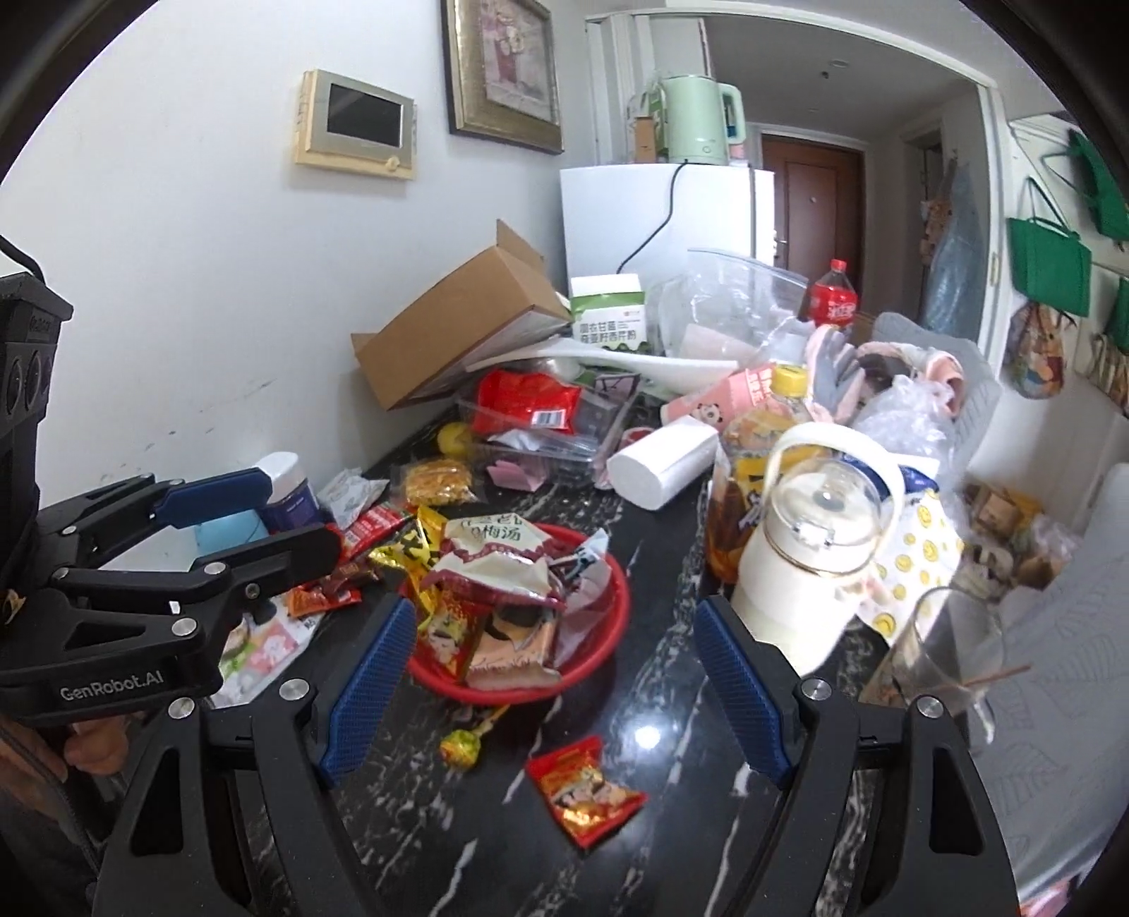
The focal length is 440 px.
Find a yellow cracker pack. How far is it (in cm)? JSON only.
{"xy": [435, 480], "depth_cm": 51.7}
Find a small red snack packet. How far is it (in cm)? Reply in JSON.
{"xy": [586, 787], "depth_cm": 21.9}
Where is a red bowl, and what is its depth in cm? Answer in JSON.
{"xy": [614, 600], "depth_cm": 30.7}
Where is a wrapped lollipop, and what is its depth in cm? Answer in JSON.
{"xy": [463, 745], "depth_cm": 24.7}
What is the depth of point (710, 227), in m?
0.807
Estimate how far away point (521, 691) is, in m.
0.244
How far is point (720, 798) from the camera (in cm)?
21.6
